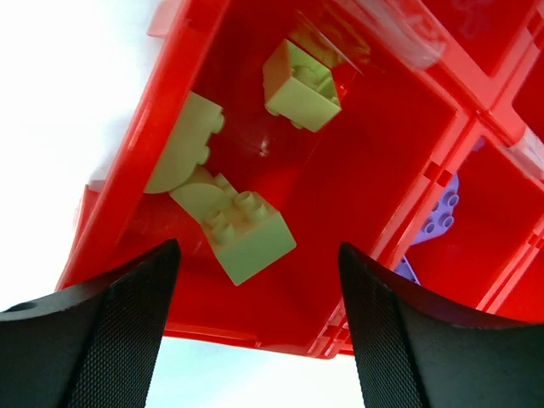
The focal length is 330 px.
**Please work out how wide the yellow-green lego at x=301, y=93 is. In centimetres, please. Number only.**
4.4

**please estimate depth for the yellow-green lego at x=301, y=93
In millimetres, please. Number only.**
151

